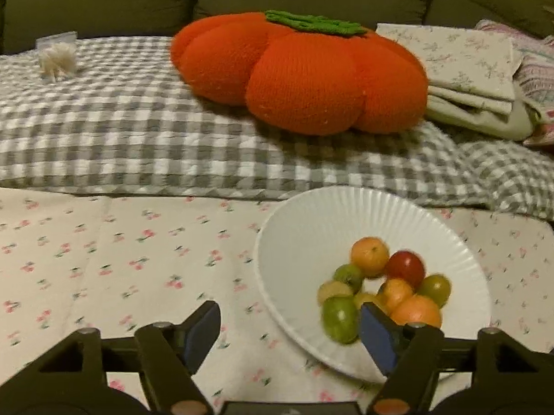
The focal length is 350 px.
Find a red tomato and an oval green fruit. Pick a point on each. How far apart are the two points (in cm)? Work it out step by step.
Red tomato: at (405, 266), depth ≈ 28.3 cm
Oval green fruit: at (339, 318), depth ≈ 22.7 cm
Gap across the image ≈ 7.2 cm
Depth gap = 28.3 - 22.7 = 5.6 cm
Straight-line distance = √(gap across the image² + depth gap²) = √(7.2² + 5.6²) = 9.1 cm
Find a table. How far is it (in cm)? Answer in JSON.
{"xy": [87, 250], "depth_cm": 28.4}
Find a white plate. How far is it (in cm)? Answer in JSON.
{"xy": [294, 236], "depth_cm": 30.2}
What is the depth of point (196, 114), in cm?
37.2
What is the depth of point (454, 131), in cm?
60.0
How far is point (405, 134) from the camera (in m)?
0.453
